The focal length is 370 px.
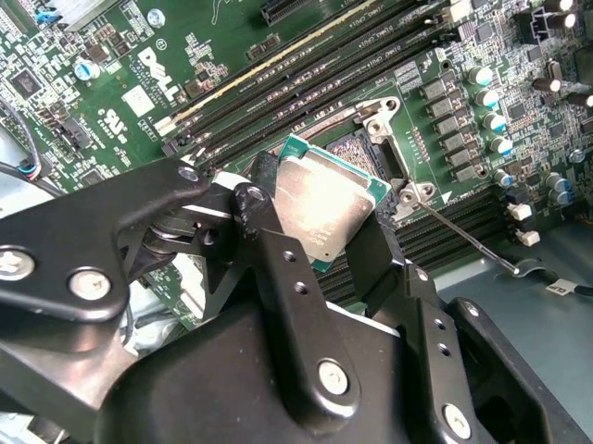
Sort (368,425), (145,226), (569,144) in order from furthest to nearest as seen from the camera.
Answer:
(569,144)
(145,226)
(368,425)

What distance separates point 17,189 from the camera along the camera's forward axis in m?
0.229

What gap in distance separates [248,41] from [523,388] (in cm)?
17.6

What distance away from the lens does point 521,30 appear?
17.5 cm

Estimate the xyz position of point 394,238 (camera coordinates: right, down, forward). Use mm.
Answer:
(38, 7, 140)

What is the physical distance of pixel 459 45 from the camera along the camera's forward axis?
0.588ft

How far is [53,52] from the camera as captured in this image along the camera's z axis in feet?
0.593

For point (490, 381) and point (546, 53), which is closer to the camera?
point (490, 381)

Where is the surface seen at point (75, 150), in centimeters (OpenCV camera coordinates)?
(-12.3, -3.9, 20.4)

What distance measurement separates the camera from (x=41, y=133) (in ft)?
0.655

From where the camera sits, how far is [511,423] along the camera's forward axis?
8.7cm

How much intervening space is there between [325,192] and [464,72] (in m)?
0.107

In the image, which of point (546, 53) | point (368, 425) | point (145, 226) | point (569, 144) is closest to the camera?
point (368, 425)

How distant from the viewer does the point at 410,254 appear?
235mm

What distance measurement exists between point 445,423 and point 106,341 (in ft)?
0.203

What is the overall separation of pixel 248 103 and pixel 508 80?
134 millimetres

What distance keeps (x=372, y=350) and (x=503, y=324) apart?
152mm

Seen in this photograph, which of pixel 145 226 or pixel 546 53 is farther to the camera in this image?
pixel 546 53

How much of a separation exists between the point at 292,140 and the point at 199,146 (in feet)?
0.266

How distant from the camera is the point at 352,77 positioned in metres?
0.185

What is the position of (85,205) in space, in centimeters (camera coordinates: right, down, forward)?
(-4.4, -0.3, 7.6)

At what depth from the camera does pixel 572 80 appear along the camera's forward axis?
18.7 centimetres

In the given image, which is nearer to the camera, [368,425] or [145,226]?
[368,425]
